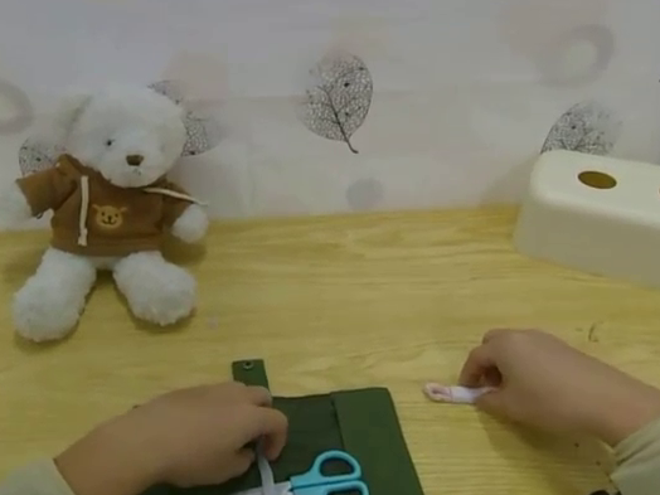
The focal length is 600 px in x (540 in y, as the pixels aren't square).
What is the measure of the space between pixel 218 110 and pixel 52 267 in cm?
25.7

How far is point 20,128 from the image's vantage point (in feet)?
1.923

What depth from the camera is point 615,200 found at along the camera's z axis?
663 millimetres

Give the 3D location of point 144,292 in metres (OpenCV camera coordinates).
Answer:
(-0.177, 0.049, 0.553)

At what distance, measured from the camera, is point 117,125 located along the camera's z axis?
0.530 metres

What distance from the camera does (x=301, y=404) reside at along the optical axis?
526mm

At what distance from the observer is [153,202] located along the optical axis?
23.50 inches

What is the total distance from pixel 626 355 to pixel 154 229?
456 millimetres

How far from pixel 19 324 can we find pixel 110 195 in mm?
163

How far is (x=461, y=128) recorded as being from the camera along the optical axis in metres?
0.684

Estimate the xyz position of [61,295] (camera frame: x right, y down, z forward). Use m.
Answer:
(-0.256, 0.053, 0.535)

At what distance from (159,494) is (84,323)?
0.208 m

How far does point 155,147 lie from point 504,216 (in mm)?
426

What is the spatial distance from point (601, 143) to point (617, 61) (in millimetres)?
101

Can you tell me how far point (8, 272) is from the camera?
61.4cm

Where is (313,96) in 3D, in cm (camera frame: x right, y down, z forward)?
(-1.9, -17.6, 62.7)

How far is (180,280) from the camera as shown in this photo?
1.843ft

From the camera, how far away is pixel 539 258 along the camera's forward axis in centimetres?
70.5
